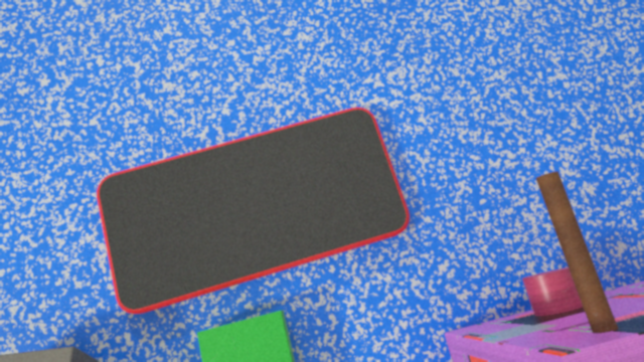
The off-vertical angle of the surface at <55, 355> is 71 deg.
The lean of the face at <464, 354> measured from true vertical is 0 deg.
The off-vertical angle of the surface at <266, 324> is 90 deg.
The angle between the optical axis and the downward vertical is 15 deg.
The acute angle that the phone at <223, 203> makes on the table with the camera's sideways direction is 17 deg.
